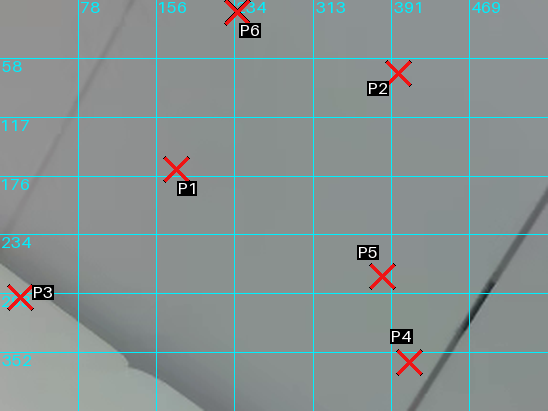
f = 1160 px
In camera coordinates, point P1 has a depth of 95.5 cm.
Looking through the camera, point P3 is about 90.2 cm away.
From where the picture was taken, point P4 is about 87.7 cm away.
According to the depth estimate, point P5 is 89.1 cm from the camera.
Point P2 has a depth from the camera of 90.3 cm.
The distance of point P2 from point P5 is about 15.5 cm.
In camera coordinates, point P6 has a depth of 95.1 cm.
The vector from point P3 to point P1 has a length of 16.5 cm.
